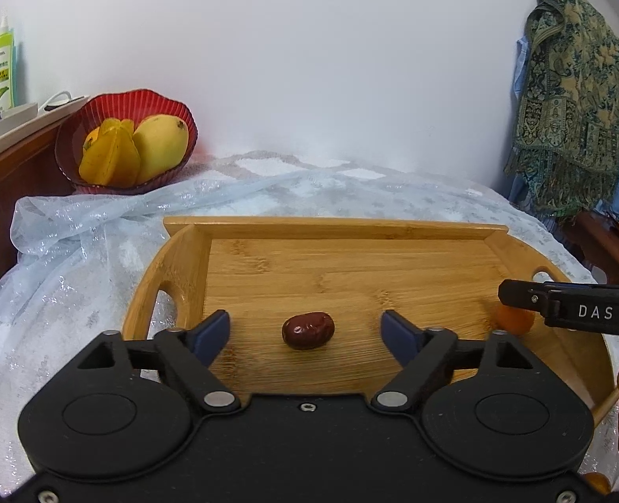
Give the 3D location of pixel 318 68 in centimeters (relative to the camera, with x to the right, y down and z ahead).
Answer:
(1.7, -32.8, 45.8)

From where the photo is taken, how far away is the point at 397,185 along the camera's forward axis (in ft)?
1.474

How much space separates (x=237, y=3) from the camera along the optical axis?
14.03 inches

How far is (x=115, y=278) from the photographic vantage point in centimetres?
20.0

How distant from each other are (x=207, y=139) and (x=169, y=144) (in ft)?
0.665

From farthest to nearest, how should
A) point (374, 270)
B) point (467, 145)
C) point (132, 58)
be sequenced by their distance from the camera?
point (467, 145) → point (132, 58) → point (374, 270)

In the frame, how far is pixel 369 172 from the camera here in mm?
518

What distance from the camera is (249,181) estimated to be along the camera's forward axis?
0.362m

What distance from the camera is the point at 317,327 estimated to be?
0.558ft

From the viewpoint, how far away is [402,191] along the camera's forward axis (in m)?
0.420

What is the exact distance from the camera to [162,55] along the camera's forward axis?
1.269 ft

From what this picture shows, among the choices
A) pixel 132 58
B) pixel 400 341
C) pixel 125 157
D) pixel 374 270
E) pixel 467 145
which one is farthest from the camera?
pixel 467 145

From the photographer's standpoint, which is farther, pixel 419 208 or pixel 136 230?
pixel 419 208

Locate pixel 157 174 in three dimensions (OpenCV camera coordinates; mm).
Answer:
(-192, -96, 328)

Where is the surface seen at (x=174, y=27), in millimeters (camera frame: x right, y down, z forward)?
(-234, -386, 360)

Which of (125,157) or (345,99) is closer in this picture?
(125,157)

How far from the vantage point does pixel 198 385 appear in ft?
0.214

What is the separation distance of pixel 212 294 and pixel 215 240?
0.063m

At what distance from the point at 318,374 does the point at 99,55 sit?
2.014ft

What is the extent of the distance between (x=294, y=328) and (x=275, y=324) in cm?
2.4

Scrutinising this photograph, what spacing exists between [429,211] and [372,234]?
6.04 inches

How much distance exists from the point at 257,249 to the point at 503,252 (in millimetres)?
267

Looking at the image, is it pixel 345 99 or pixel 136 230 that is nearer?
pixel 136 230
